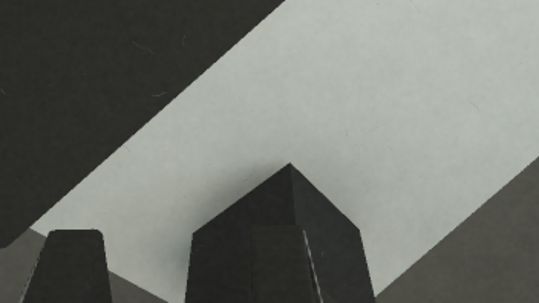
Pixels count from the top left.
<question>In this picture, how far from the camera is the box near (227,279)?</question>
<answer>about 36.9 cm</answer>
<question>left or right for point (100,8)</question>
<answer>left</answer>
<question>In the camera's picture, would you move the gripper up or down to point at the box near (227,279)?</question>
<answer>down</answer>
